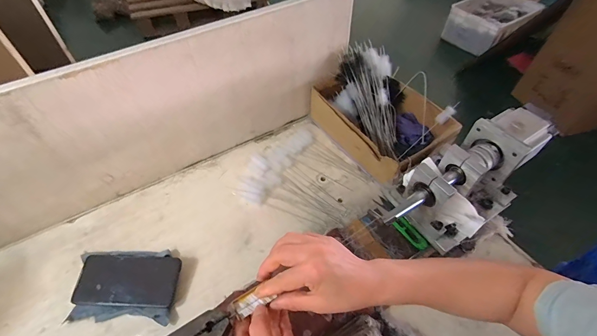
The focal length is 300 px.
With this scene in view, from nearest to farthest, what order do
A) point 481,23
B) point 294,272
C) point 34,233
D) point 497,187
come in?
1. point 294,272
2. point 497,187
3. point 34,233
4. point 481,23

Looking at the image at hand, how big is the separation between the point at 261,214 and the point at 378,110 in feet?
1.10

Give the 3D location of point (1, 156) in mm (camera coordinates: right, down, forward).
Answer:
(-446, -17, 452)

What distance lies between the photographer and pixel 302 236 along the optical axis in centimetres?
35.2

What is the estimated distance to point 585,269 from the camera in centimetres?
86.2

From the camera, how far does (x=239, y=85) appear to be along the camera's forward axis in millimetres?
606

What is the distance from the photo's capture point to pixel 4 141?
44.0 centimetres

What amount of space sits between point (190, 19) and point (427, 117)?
2431mm

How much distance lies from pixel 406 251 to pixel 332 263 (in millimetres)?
231

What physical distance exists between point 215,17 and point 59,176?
2.40 m

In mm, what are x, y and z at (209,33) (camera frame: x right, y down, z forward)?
(-147, -222, 499)

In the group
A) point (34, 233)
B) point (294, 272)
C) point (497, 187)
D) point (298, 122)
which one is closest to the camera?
point (294, 272)

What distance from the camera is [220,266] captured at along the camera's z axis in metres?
0.53

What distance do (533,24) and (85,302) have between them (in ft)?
7.46

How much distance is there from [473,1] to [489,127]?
2.35 meters

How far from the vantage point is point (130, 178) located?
0.60m

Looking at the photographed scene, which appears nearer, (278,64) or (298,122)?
(278,64)

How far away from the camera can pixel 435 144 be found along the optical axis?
575 millimetres

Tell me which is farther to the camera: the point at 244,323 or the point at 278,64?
the point at 278,64

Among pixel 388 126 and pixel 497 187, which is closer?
pixel 497 187

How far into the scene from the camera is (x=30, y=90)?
16.39 inches

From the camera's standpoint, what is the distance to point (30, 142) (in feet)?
1.51

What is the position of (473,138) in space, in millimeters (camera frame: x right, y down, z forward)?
(288, -49, 495)
